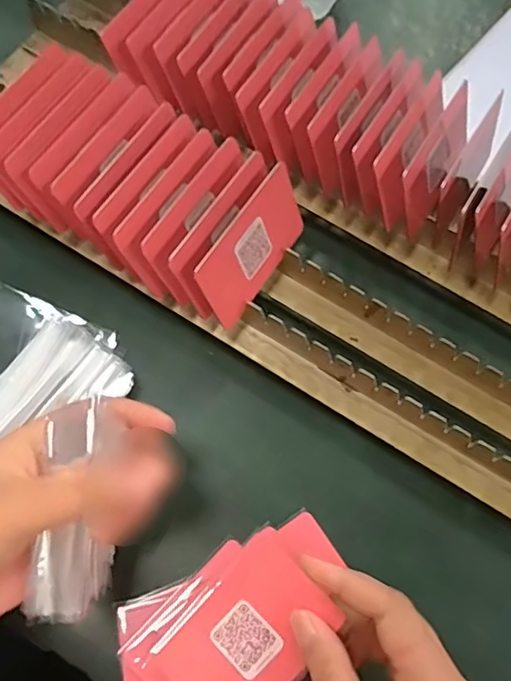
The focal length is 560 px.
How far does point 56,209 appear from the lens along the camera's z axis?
303 mm

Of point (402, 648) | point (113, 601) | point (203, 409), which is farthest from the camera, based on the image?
point (203, 409)

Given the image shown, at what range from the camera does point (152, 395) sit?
35.0 centimetres

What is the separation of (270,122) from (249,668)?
0.963 ft

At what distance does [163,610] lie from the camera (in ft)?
0.996

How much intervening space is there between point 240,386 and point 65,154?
0.165m

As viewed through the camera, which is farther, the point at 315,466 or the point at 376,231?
the point at 376,231

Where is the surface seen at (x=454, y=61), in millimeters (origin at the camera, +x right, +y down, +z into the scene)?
(155, -217, 455)

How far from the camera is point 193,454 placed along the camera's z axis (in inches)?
13.51

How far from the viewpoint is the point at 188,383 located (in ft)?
1.151

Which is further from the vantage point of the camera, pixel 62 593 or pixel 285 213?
pixel 285 213

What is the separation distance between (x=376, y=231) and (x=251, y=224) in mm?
107

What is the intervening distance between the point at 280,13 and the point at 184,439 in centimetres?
26.8

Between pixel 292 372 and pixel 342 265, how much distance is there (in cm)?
9.6

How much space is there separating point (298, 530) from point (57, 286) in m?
0.216

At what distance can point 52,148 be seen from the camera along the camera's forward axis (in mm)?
309

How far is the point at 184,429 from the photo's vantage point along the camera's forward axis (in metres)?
0.346

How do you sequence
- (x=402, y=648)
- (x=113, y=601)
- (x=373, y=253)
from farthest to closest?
(x=373, y=253) → (x=113, y=601) → (x=402, y=648)

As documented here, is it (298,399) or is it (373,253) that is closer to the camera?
(298,399)

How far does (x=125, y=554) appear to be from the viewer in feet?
1.046

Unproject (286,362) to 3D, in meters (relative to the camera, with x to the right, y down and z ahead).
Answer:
(0.019, 0.014, 0.341)

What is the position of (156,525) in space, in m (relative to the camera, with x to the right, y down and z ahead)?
(-0.059, 0.111, 0.329)

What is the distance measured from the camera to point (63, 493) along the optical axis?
22.9 centimetres
